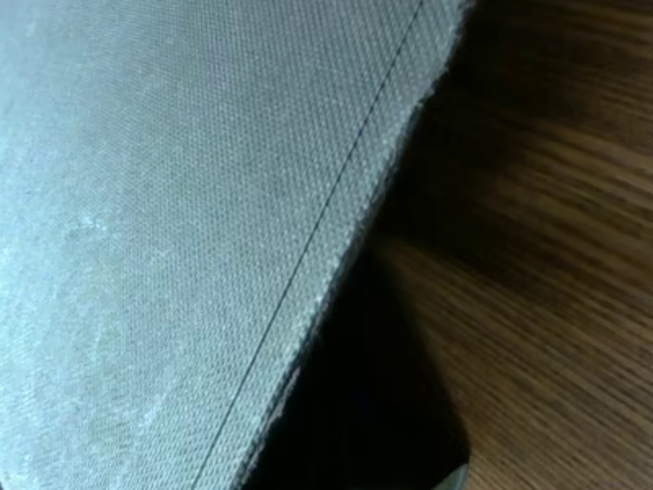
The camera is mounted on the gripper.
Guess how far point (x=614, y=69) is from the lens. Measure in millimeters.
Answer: I'd estimate 81 millimeters.
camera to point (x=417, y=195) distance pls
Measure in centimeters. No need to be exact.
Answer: Estimated at 12 centimeters.
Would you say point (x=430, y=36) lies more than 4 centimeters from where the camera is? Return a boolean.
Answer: True
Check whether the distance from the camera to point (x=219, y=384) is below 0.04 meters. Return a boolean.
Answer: False
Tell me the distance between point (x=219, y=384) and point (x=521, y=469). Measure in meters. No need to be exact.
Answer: Straight line: 0.07 meters.
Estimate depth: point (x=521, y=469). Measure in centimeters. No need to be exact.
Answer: 11 centimeters.
